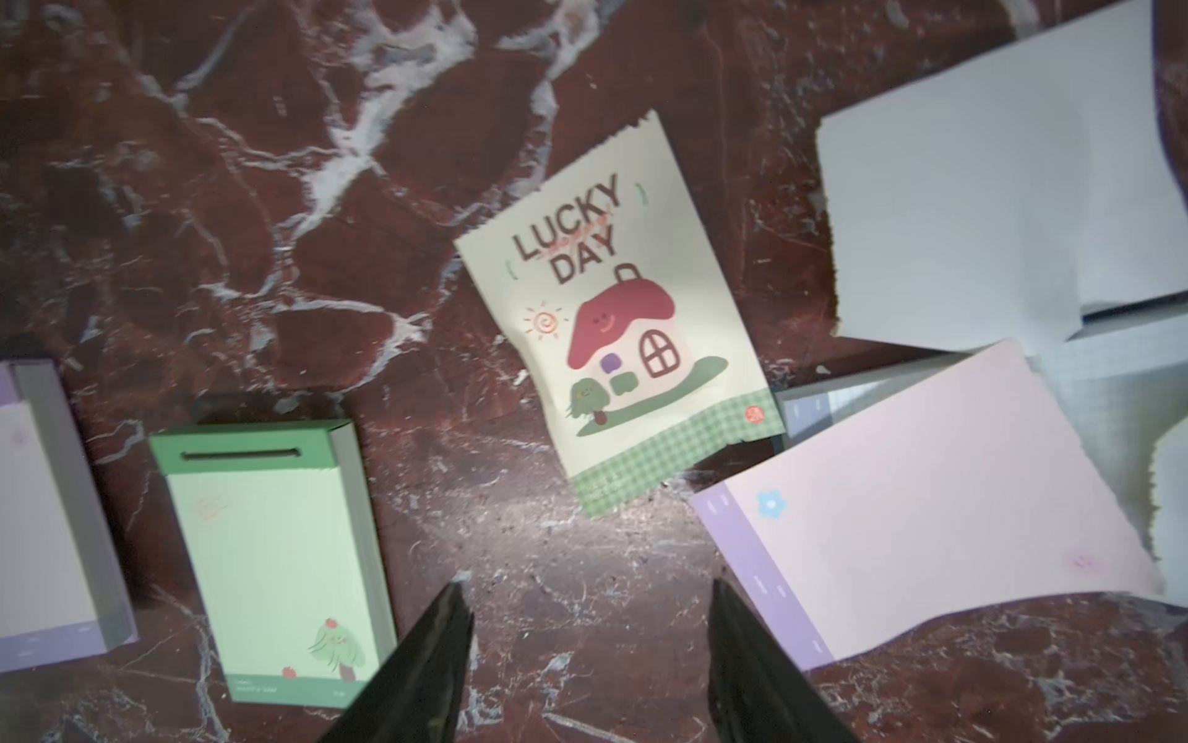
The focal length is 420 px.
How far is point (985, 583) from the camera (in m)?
0.161
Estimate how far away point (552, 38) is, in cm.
15.7
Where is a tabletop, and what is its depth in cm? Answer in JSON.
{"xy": [257, 192], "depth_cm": 18.2}
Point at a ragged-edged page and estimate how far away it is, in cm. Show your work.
Location: (617, 335)
Endpoints: (554, 174), (688, 466)
Size in pixels = sqrt((688 - 554)**2 + (466 - 174)**2) = 321 px
Actual size ~ 12.5 cm
Distance from the camera = focal length * actual size / size in pixels = 420 * 12.5 / 321 = 16.4 cm
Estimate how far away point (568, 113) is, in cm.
16.1
